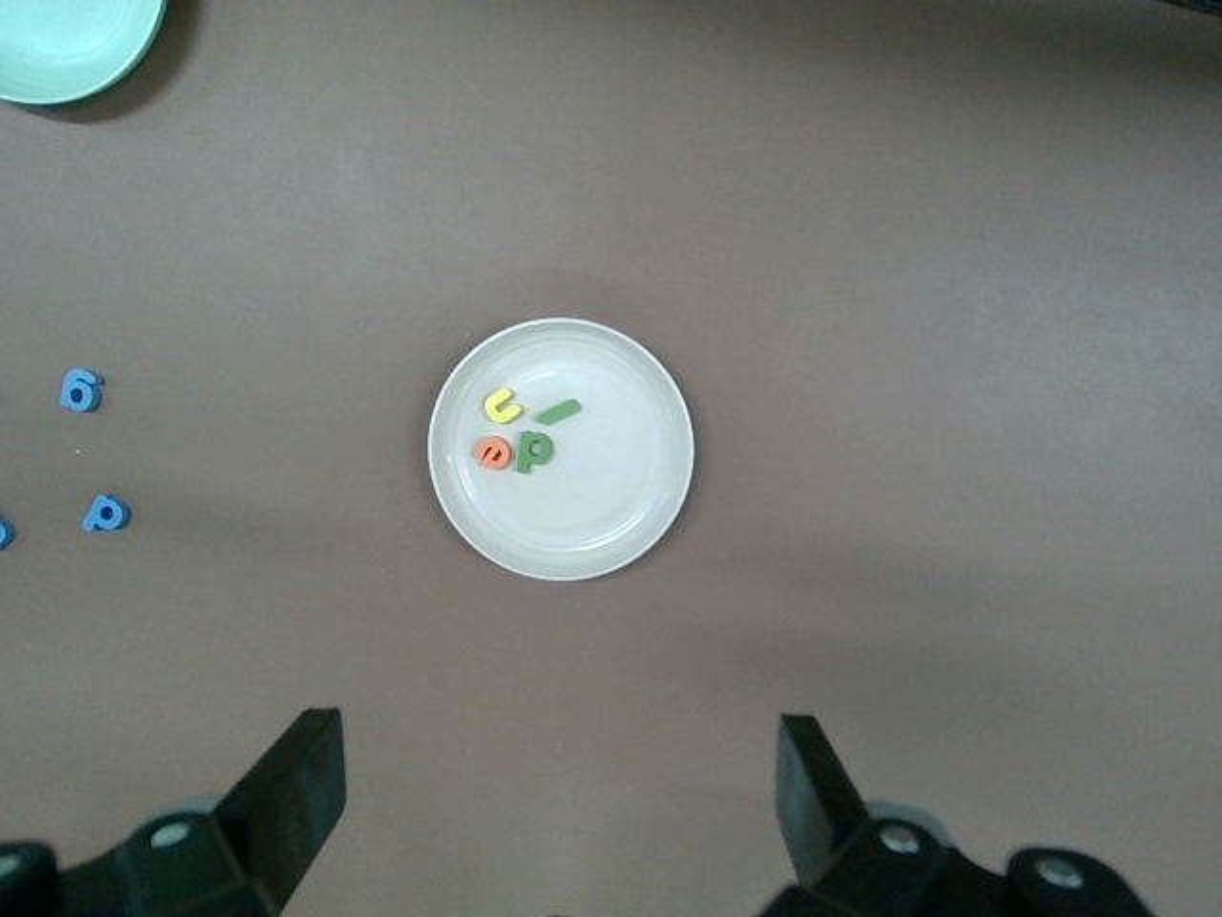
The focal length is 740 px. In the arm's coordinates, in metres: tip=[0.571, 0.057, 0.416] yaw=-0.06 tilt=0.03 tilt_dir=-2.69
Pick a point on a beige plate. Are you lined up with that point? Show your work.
Beige plate: at (611, 497)
Spot straight below the gripper: (608, 469)
Error right in the image ~ 0.002 m
Error up in the image ~ -0.022 m
Image right, in the arm's axes = (cos(yaw), sin(yaw)) = (cos(-0.06), sin(-0.06)) = (0.998, -0.060)
Image up, in the arm's axes = (-sin(yaw), cos(yaw)) = (0.060, 0.998)
Move = error right * image right + error up * image up = 0.002 * (0.998, -0.060) + (-0.022) * (0.060, 0.998) = (0.001, -0.022) m
Target = tip + move = (0.571, 0.057) + (0.001, -0.022) = (0.572, 0.035) m
Length of the move = sqrt(0.001**2 + (-0.022)**2) = 0.022 m
Lined up (within 0.02 m)? 0.022 >= 0.02, so no
